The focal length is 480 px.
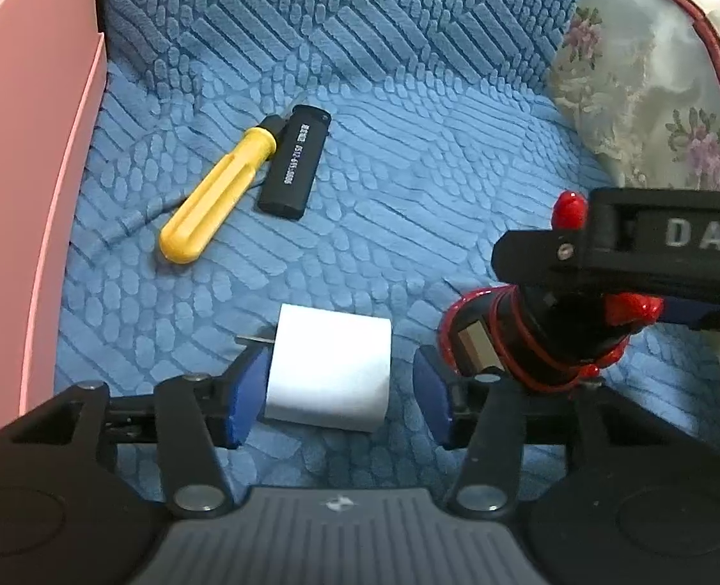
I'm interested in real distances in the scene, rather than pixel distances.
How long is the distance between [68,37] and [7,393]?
0.175 metres

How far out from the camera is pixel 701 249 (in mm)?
81

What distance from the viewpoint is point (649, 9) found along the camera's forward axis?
0.891 ft

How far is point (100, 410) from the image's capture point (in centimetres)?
8.3

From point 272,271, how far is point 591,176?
0.250 meters

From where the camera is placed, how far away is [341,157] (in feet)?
0.902

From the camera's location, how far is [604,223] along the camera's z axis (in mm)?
99

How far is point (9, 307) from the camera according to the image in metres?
0.126

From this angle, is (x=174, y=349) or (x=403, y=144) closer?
(x=174, y=349)

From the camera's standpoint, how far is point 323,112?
0.903 feet

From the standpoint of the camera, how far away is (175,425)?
82mm

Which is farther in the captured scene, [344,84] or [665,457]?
[344,84]

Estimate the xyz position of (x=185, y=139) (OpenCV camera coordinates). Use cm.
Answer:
(-10.1, -8.7, 25.4)

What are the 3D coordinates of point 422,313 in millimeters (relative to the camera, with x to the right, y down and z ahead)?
(29, 10, 223)

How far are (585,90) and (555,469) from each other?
0.307 meters

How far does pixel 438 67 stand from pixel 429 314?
0.214 meters

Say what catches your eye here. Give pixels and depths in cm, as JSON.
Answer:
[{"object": "black lighter", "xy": [295, 161], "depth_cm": 25.2}, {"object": "yellow-handled screwdriver", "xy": [215, 196], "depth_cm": 21.5}, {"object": "figurine", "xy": [534, 335], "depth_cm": 15.7}, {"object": "white plug adapter", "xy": [328, 375], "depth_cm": 15.6}]

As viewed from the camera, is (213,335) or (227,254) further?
(227,254)
